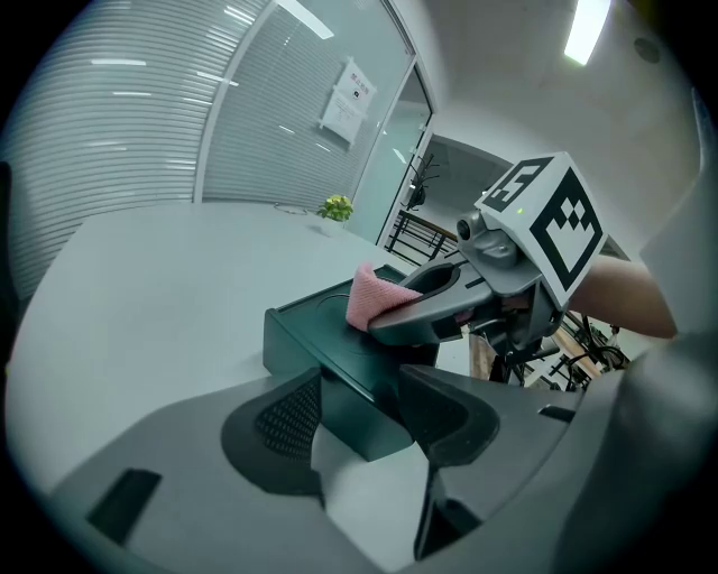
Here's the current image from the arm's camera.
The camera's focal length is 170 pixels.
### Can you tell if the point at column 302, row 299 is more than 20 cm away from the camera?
no

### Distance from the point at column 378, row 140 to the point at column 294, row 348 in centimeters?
154.8

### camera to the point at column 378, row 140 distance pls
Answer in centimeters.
108.9

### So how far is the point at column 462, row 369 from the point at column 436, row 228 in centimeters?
241.5

